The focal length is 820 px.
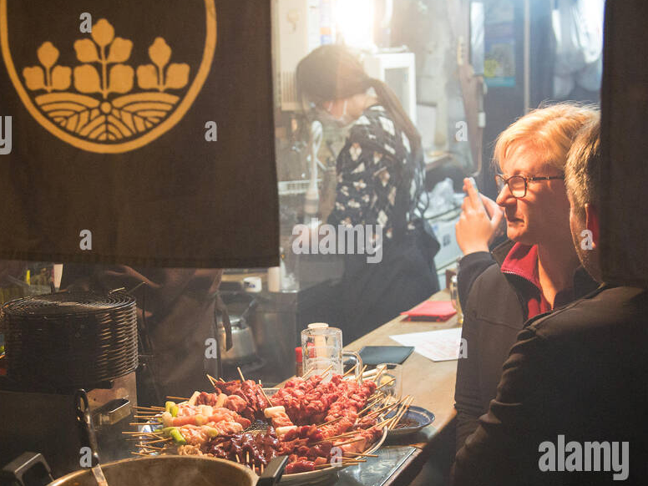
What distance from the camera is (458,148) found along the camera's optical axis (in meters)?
8.28

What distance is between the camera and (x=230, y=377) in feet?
19.4

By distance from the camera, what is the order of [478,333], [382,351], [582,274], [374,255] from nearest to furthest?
[582,274] < [478,333] < [382,351] < [374,255]

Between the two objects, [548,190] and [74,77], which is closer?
[74,77]

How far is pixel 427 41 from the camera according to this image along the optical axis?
7.80 m

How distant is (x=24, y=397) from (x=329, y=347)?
1302 millimetres

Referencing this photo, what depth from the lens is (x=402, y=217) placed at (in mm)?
5243

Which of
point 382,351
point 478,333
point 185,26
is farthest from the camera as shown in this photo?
point 382,351

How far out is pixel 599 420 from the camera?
2190 mm

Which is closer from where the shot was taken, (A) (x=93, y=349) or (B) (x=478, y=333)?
(A) (x=93, y=349)

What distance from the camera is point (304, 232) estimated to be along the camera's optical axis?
20.1 ft

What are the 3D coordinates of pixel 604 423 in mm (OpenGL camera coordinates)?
(757, -487, -2187)

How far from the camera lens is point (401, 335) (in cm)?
455

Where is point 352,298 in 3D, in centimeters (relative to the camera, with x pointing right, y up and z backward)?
(19, -37, -545)

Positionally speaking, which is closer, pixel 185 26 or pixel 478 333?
pixel 185 26

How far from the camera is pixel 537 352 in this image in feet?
7.23

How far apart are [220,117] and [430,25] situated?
611cm

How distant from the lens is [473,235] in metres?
3.40

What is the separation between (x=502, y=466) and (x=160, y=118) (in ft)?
4.34

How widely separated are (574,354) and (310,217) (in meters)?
4.31

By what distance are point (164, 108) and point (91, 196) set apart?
0.99ft

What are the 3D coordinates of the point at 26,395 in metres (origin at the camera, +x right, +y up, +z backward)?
(-0.93, -0.48, -2.56)

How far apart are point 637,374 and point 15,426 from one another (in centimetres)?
187
